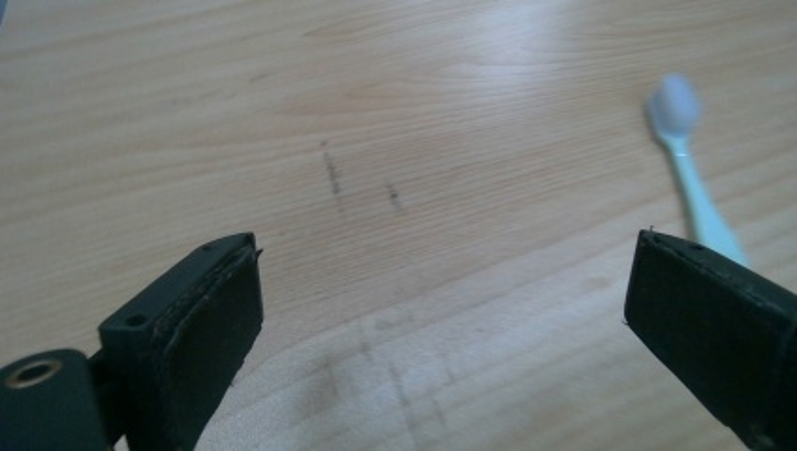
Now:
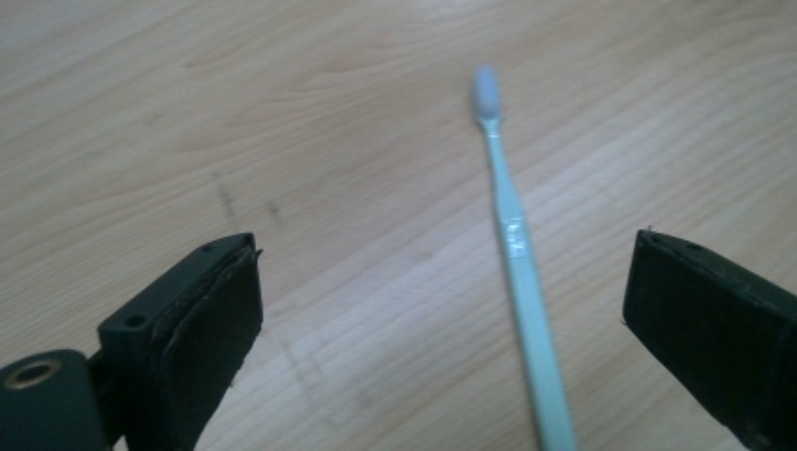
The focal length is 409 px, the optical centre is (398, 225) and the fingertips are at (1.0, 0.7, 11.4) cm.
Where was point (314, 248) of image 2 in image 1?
[445, 249]
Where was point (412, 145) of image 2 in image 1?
[575, 152]
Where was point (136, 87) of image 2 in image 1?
[244, 45]
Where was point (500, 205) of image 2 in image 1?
[703, 235]
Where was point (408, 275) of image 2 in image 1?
[576, 305]
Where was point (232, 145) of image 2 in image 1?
[348, 117]
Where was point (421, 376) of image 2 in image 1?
out of view
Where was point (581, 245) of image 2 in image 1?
out of view
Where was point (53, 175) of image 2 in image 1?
[127, 115]
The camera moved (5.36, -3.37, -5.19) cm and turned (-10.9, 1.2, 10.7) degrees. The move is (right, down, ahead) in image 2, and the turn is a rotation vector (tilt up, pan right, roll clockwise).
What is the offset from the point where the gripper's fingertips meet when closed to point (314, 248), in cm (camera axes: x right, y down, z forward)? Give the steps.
Match in image 1: (445, 249)
Lens distortion: small
Without the rotation = (445, 249) rotated by (10.9, -1.2, -10.7) degrees = (433, 163)
Disparity in x = 433 - 314 = 119 px
Pixels from centre = 433 - 398 = 35 px
Depth = (focal length * move right - pixels from centre * move ahead) / disparity = (409 * 5.36 - 35 * (-5.19)) / 119 = (2192.24 - (-181.65)) / 119 = 2373.89 / 119 = 19.9 cm
Right of the camera = (x - centre x) * depth / focal length = (314 - 398) * 19.9 / 409 = -4.1 cm
Down from the camera = (y - centre y) * depth / focal length = (248 - 225) * 19.9 / 409 = 1.1 cm
Offset = (right, down, depth) - fingertips = (-4.1, 1.1, 19.9) - (1.0, 0.7, 11.4) = (-5.1, 0.4, 8.5) cm
Between the fingers? no
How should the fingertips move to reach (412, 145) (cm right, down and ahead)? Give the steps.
Match in image 1: (575, 152)
Lens distortion: small
Without the rotation = (575, 152) rotated by (10.9, -1.2, -10.7) degrees = (551, 36)
Disparity in x = 551 - 412 = 139 px
Pixels from centre = 551 - 398 = 153 px
Depth = (focal length * move right - pixels from centre * move ahead) / disparity = (409 * 5.36 - 153 * (-5.19)) / 139 = (2192.24 - (-794.07)) / 139 = 2986.31 / 139 = 21.5 cm
Right of the camera = (x - centre x) * depth / focal length = (412 - 398) * 21.5 / 409 = 0.7 cm
Down from the camera = (y - centre y) * depth / focal length = (145 - 225) * 21.5 / 409 = -4.2 cm
Offset = (right, down, depth) - fingertips = (0.7, -4.2, 21.5) - (1.0, 0.7, 11.4) = (-0.3, -4.9, 10.1) cm
Between the fingers? no
